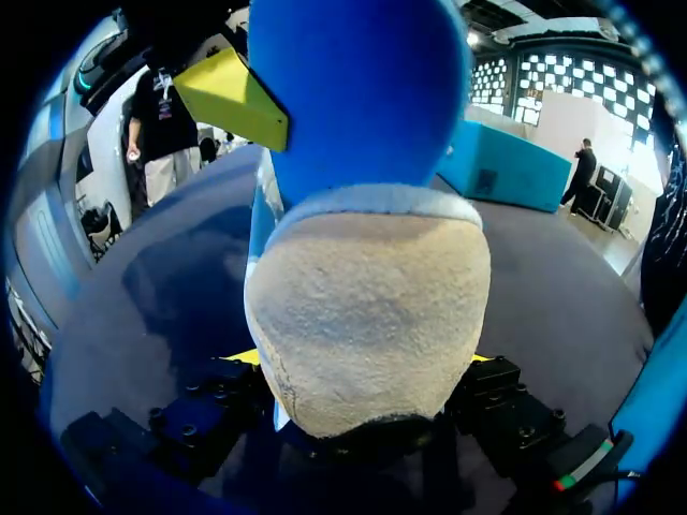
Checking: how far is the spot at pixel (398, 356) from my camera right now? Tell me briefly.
54mm from the camera.
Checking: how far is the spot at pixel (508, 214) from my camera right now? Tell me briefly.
336mm from the camera.
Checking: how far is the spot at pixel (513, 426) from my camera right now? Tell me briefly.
42mm from the camera.
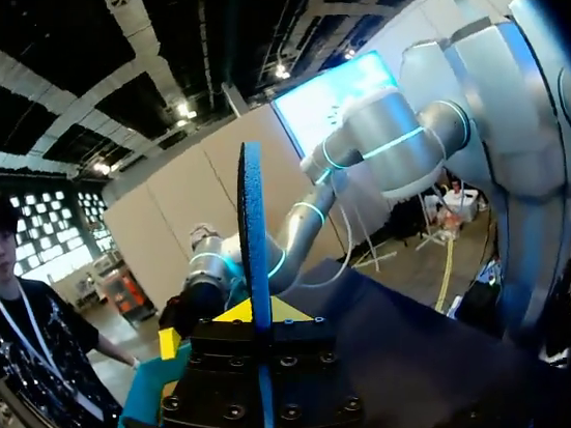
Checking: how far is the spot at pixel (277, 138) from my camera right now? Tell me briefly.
2020mm from the camera.
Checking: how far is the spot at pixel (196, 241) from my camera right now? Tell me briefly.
1753mm from the camera.
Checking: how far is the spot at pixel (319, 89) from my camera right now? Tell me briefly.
1592mm from the camera.
